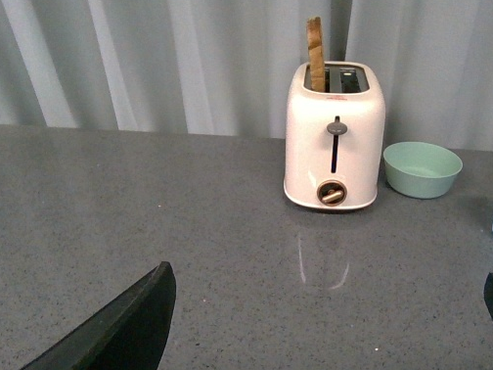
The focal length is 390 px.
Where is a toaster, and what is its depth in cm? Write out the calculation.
Position in the image: (335, 126)
Edge pixels: (285, 134), (382, 137)
Apparent size = √((382 − 285)² + (137 − 134)²) = 97 px
Actual size ≈ 12.5 cm
Depth = focal length × actual size ÷ apparent size = 390 × 12.5 ÷ 97 = 50.3 cm
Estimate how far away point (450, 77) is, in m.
0.68
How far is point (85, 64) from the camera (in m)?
0.75
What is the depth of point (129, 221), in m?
0.54
